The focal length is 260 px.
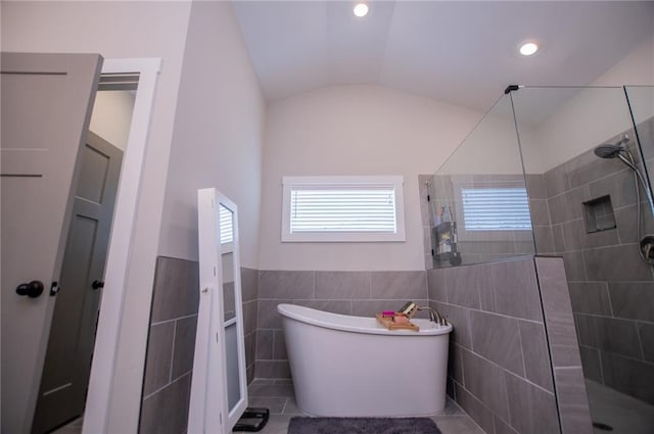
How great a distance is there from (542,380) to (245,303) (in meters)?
1.97

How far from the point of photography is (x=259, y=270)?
104 inches

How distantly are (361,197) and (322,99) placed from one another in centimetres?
126

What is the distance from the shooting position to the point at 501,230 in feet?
5.87

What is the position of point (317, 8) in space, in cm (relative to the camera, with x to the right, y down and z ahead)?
(-8, -169, 215)

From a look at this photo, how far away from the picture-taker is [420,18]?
2145 millimetres

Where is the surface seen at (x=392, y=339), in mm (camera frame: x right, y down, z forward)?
(443, 824, 1780)

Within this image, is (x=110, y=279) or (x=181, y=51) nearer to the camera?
(x=110, y=279)

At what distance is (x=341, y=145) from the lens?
9.57 ft

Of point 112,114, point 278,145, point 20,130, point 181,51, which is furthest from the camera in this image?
point 278,145

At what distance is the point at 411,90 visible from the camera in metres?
3.01

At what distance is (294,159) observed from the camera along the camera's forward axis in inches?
114

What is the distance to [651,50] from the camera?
5.93ft

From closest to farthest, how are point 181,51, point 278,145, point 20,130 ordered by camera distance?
point 20,130, point 181,51, point 278,145

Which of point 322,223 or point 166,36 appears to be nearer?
point 166,36

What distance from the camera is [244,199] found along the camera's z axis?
90.7 inches

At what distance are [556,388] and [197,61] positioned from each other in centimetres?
243

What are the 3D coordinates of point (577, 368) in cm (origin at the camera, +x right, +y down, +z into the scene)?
(109, 66, 115)

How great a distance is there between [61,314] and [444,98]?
12.5 feet

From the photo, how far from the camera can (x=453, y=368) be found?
203 centimetres

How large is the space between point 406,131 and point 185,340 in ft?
9.05

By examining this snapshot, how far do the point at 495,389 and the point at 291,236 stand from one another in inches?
76.6

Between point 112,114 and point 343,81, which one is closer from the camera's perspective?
point 112,114
